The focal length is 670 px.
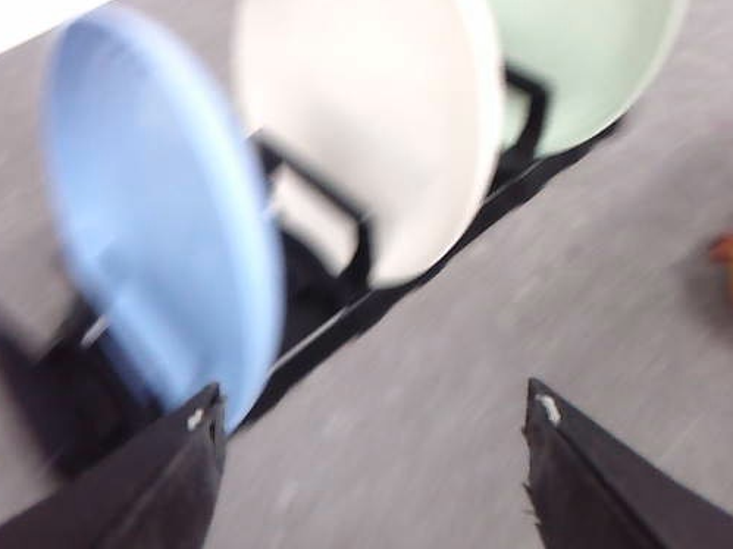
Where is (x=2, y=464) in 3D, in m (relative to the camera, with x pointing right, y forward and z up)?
(-0.197, 0.372, -0.103)

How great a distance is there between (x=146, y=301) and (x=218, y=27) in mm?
347

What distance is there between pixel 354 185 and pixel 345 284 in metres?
0.06

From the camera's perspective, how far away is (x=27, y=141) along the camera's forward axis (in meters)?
0.55

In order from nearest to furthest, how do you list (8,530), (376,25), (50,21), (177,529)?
(8,530) → (177,529) → (376,25) → (50,21)

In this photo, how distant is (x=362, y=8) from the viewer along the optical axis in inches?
14.37

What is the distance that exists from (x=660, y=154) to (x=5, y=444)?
448mm

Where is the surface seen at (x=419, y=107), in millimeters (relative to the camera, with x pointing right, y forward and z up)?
(28, 354, 90)

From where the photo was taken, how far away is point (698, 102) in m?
0.48

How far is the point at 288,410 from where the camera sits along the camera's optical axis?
374mm

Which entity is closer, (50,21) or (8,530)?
(8,530)

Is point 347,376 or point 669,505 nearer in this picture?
point 669,505

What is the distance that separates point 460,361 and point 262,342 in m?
0.15

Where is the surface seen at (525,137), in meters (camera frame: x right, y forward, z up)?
(0.102, 0.423, 0.088)

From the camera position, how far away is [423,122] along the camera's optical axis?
1.160ft

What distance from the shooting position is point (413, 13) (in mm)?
334

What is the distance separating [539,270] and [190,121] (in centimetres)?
25.0

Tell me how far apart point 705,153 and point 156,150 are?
359 millimetres

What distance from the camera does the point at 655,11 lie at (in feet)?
1.20

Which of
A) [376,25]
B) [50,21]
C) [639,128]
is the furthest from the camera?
[50,21]

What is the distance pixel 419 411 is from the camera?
36.4cm

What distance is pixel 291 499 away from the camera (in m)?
0.34

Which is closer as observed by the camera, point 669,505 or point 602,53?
point 669,505
